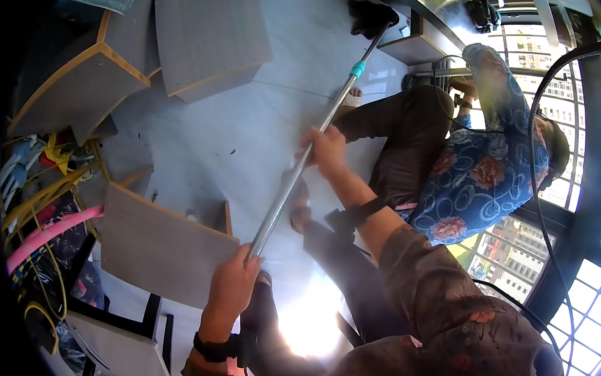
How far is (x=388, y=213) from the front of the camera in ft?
1.096

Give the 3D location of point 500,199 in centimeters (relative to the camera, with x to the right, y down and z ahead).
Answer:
(45.0, 2.5, 32.5)

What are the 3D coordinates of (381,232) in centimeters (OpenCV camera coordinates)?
(12.9, 7.3, 32.3)

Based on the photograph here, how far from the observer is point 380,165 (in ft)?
1.694

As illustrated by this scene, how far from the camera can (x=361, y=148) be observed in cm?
90.9

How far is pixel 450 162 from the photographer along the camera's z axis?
1.401 feet

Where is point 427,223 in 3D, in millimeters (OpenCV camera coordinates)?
(318, 89, 465)

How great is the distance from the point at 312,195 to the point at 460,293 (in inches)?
25.96

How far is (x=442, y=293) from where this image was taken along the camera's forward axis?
175mm

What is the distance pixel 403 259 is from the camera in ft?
0.915

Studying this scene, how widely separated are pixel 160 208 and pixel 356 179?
425mm

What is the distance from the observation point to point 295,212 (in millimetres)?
806

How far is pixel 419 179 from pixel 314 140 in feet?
0.912

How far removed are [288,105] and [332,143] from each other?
42.9 centimetres

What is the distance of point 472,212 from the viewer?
37.9 cm

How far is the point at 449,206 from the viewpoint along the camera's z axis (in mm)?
417

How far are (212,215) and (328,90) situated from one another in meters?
0.641

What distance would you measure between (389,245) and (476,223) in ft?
0.978
